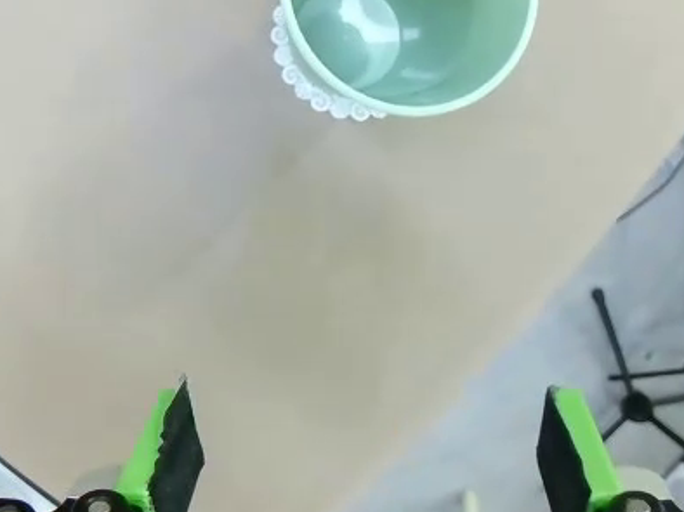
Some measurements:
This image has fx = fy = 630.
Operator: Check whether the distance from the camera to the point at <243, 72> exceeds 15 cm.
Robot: yes
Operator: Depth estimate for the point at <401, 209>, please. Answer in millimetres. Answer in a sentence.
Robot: Seen from the camera, the point at <401, 209> lies at a depth of 358 mm.
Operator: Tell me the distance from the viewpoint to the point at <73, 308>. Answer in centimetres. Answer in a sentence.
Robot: The point at <73, 308> sits 35.9 cm from the camera.
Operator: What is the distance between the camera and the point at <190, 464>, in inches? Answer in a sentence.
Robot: From where the picture was taken, the point at <190, 464> is about 4.9 in away.
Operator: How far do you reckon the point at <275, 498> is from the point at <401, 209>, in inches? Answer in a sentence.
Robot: A straight line from the point at <275, 498> to the point at <401, 209> would be 8.2 in long.
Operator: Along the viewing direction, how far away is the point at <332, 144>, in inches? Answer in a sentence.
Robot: Seen from the camera, the point at <332, 144> lies at a depth of 13.7 in.
